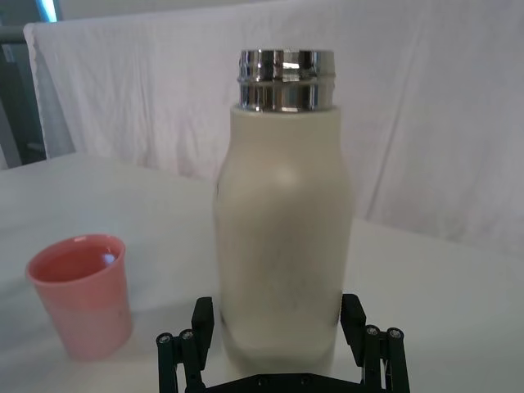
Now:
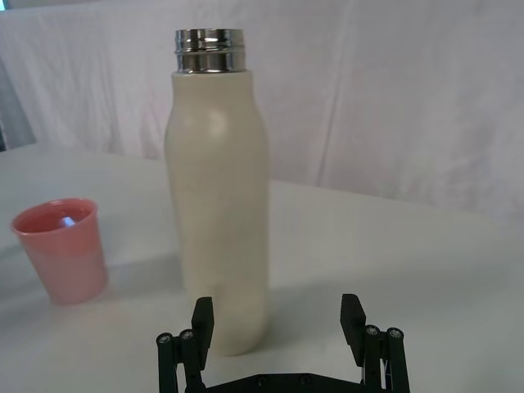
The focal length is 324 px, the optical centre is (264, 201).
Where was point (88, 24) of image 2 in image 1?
[132, 37]
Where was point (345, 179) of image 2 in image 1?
[400, 213]
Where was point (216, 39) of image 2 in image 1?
[298, 65]
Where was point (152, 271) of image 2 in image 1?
[183, 321]
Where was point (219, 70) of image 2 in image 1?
[298, 108]
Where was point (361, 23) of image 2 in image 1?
[432, 39]
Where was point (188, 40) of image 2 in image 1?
[258, 65]
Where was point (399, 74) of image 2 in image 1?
[476, 98]
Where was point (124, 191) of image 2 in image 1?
[157, 213]
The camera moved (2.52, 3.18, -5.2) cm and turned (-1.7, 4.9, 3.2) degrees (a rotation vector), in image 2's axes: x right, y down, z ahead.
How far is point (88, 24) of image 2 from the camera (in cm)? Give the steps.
Match in image 1: (132, 37)
Lens distortion: small
With the camera's turn undone = (132, 37) rotated by (1.7, -4.9, -3.2) degrees = (86, 26)
Shift in x = 86 - 88 = -2 px, too small to triangulate
Depth ≈ 69.3 cm
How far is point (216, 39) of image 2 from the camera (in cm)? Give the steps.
Match in image 1: (298, 65)
Lens distortion: small
With the camera's turn undone = (298, 65) rotated by (1.7, -4.9, -3.2) degrees = (262, 53)
Shift in x = 262 - 216 = 46 px
Pixels from centre = 262 - 264 = -2 px
Depth = (focal length × move right - pixels from centre × move ahead) / shift = (324 × 2.52 - (-2) × (-5.2)) / 46 = (816.48 - 10.4) / 46 = 806.08 / 46 = 17.5 cm
